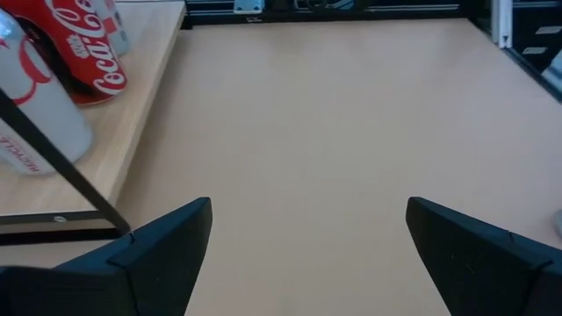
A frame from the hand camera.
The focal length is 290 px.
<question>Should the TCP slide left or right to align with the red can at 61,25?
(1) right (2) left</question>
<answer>2</answer>
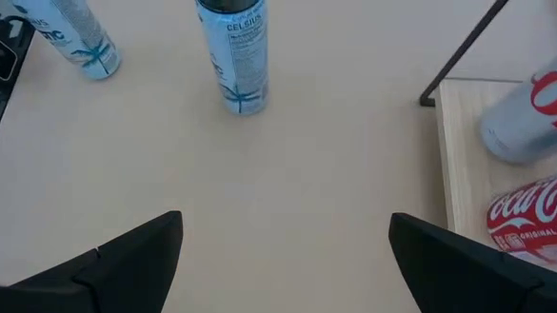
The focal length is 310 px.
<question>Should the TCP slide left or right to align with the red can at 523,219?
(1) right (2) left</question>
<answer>1</answer>
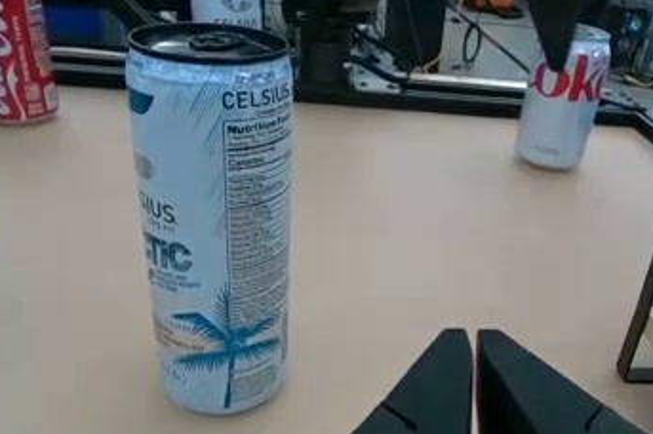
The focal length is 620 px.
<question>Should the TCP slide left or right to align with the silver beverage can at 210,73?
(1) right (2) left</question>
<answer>2</answer>
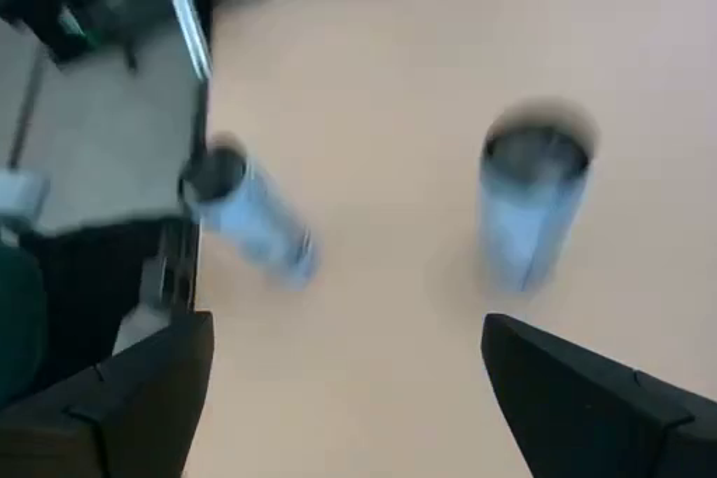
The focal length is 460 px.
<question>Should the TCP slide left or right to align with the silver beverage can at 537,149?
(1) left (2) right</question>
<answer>2</answer>
